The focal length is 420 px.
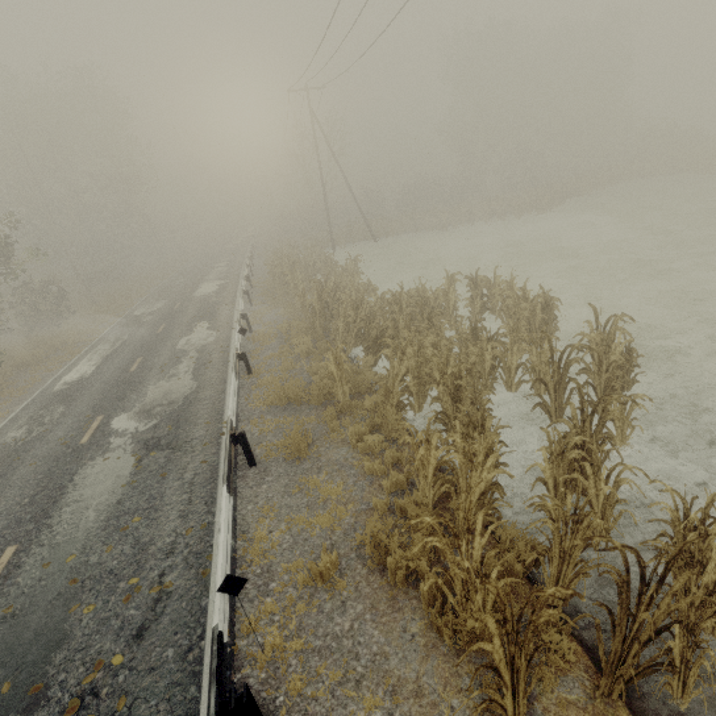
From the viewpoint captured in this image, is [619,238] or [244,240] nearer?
[619,238]

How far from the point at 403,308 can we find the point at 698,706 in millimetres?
10559

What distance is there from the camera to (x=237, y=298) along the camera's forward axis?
24500 mm

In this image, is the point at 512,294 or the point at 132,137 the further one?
the point at 132,137

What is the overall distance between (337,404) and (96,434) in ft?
21.2

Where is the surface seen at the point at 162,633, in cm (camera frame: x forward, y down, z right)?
(547, 352, -249)

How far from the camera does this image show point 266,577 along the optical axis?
6.16 meters

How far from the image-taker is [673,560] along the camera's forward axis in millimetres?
3543

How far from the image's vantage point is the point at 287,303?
66.1ft

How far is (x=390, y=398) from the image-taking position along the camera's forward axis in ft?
29.1

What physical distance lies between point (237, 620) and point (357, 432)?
400 cm

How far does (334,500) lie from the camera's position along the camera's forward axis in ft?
24.1

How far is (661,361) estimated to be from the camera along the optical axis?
1005cm

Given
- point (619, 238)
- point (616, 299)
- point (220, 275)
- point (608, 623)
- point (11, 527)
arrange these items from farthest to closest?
point (220, 275) > point (619, 238) > point (616, 299) > point (11, 527) > point (608, 623)

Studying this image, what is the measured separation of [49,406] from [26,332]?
15529 mm

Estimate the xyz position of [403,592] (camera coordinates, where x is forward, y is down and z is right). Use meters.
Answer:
(5.46, 3.05, 0.60)

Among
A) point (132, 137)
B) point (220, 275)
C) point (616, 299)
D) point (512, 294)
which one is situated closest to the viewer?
point (512, 294)

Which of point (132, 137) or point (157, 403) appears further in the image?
point (132, 137)

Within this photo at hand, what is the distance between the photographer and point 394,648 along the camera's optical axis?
15.9 ft

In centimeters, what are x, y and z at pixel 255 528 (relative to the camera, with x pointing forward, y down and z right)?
(710, 285, -169)
